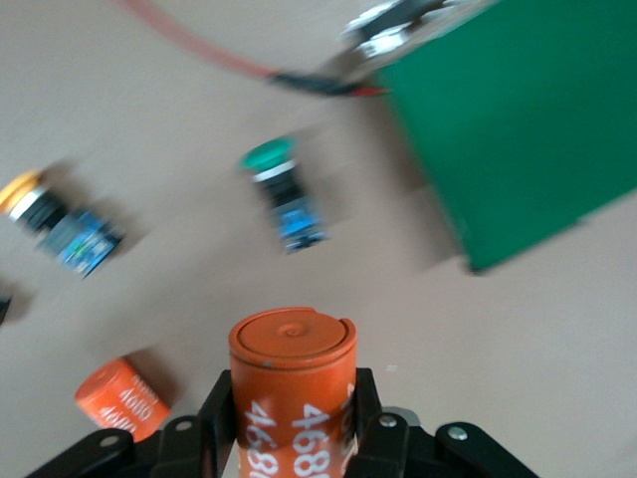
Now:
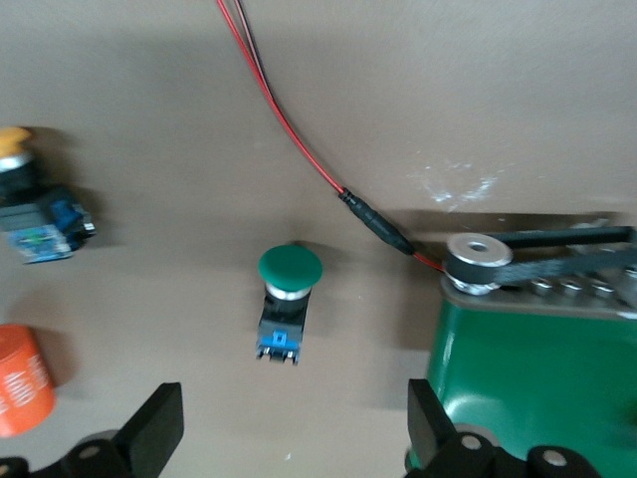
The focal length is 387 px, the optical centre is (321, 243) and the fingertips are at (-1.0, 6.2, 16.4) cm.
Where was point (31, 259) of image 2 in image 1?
[86, 270]
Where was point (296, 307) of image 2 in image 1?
[292, 181]
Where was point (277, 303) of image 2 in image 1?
[274, 186]
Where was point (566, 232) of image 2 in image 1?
out of view
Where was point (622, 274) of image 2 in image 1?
out of view
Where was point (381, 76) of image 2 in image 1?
out of view
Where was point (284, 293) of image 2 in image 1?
[270, 171]
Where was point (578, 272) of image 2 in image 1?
out of view
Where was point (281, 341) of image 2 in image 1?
[299, 220]
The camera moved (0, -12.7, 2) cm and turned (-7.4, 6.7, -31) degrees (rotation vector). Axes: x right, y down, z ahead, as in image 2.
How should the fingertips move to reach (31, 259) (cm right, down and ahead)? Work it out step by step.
In image 1: (86, 270)
Lens distortion: small
Corrected for the turn = (86, 270) rotated by (7.4, -6.7, 31) degrees = (51, 71)
Shift in y = 71 - 259 = -188 px
Pixels from centre = 71 - 243 = -172 px
Depth = (focal length · move down - pixels from centre · move ahead) / shift = (387 · (-12.7) - (-172) · 2) / (-188) = (-4914.9 - (-344)) / (-188) = -4570.9 / (-188) = 24.3 cm
Right of the camera ≈ -18.5 cm
Down from the camera ≈ 1.0 cm
Offset = (right, down, depth) - fingertips = (-18.5, 1.0, 24.3) - (-1.0, 6.2, 16.4) = (-17.5, -5.2, 7.9) cm
Between the fingers? no
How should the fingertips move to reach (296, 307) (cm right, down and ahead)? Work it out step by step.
In image 1: (292, 181)
Lens distortion: small
Corrected for the turn = (292, 181) rotated by (7.4, -6.7, 31) degrees = (298, 111)
Shift in y = 111 - 307 = -196 px
Pixels from centre = 111 - 243 = -132 px
Depth = (focal length · move down - pixels from centre · move ahead) / shift = (387 · (-12.7) - (-132) · 2) / (-196) = (-4914.9 - (-264)) / (-196) = -4650.9 / (-196) = 23.7 cm
Right of the camera = (x - centre x) · depth / focal length = (296 - 321) · 23.7 / 387 = -1.5 cm
Down from the camera = (y - centre y) · depth / focal length = (307 - 243) · 23.7 / 387 = 3.9 cm
Offset = (right, down, depth) - fingertips = (-1.5, 3.9, 23.7) - (-1.0, 6.2, 16.4) = (-0.5, -2.3, 7.3) cm
Between the fingers? no
